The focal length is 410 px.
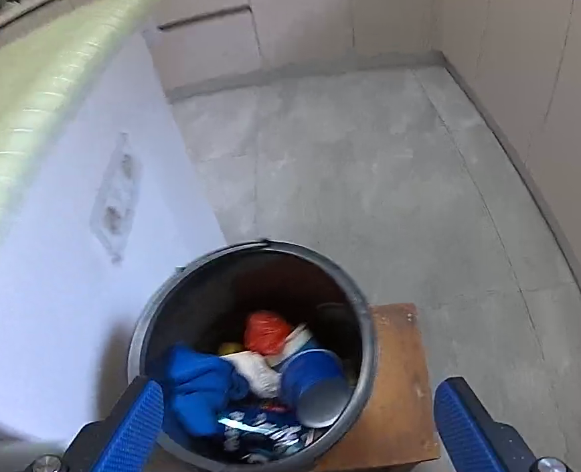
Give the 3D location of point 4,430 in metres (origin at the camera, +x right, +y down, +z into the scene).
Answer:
(-0.218, 0.140, 0.229)

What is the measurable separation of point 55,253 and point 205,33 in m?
1.649

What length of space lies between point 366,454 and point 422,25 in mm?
1862

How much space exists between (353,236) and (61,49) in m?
1.010

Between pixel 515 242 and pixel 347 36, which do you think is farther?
pixel 347 36

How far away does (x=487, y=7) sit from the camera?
1.194 m

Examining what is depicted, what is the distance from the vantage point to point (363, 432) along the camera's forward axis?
51.7 cm

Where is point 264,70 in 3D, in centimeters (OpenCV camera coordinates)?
(-13.0, -81.5, 190.9)

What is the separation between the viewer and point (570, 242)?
3.407 feet

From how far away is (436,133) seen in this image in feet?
5.079

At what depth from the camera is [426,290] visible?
1124mm

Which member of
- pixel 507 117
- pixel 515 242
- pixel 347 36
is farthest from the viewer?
pixel 347 36

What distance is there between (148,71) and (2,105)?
1.245ft

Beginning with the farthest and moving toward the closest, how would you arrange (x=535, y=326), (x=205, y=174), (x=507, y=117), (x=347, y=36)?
(x=347, y=36)
(x=205, y=174)
(x=507, y=117)
(x=535, y=326)

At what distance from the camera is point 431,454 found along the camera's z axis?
48.4 centimetres

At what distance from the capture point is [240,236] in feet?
4.447

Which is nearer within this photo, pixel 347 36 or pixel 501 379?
pixel 501 379

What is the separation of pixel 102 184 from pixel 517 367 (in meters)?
1.040

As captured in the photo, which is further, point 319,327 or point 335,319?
point 319,327

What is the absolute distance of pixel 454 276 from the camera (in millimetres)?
1141

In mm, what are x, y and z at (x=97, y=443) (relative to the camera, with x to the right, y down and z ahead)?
(-44, 46, 77)

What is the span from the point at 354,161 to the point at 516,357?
89.6 centimetres

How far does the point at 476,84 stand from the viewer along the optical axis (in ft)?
4.930
